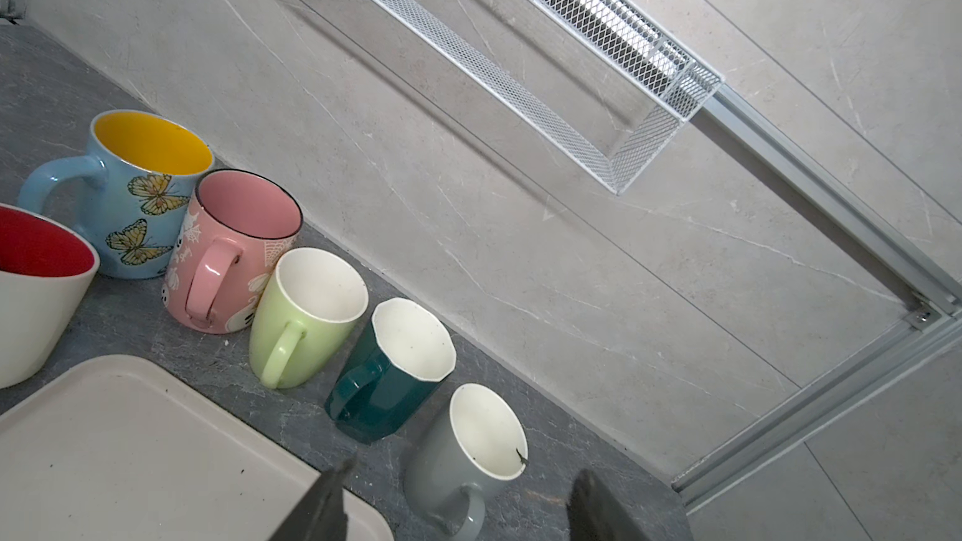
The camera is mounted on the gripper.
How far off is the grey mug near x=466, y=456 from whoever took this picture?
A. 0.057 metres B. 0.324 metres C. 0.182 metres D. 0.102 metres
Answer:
B.
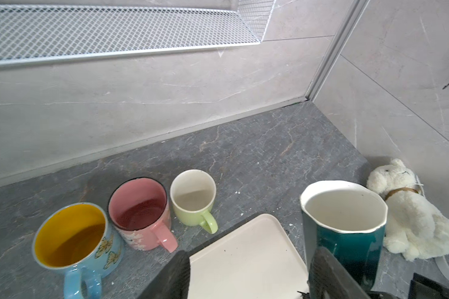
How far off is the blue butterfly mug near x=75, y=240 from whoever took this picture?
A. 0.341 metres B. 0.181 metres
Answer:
A.
